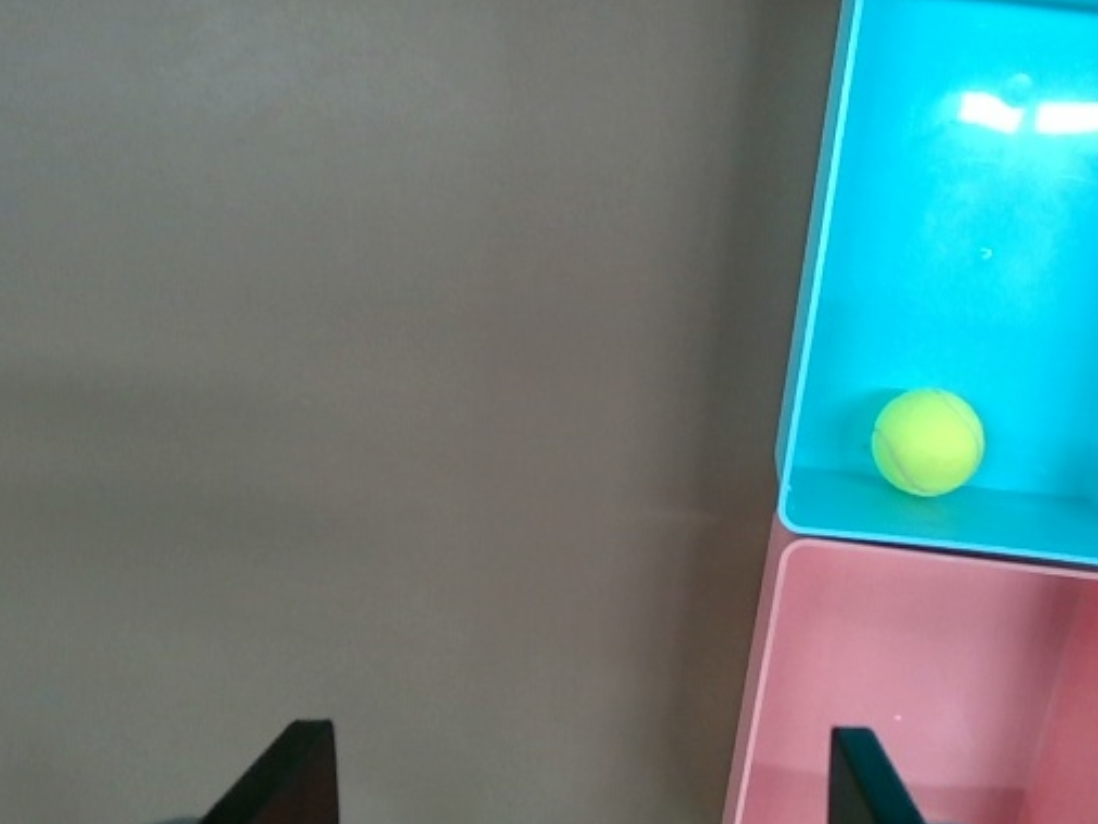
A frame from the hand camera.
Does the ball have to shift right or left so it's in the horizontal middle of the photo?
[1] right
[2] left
2
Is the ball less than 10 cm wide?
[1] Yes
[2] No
1
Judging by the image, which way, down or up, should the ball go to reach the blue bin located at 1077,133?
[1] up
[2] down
1
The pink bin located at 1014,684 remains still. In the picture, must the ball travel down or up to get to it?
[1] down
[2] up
1
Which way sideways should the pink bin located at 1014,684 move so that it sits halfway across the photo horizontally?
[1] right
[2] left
2
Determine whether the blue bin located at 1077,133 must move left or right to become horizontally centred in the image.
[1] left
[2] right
1
